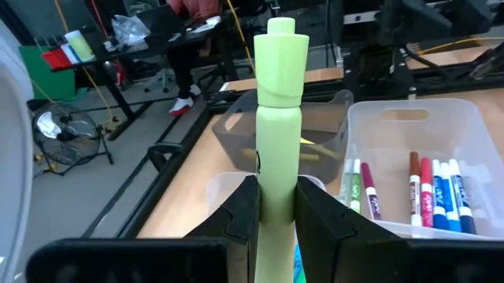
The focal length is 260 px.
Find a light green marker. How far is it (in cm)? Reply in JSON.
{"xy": [280, 46], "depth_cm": 8.1}
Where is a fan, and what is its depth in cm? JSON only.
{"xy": [67, 133], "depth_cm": 203.6}
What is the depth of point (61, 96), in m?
3.27
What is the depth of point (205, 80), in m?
2.85
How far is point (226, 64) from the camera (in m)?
2.03
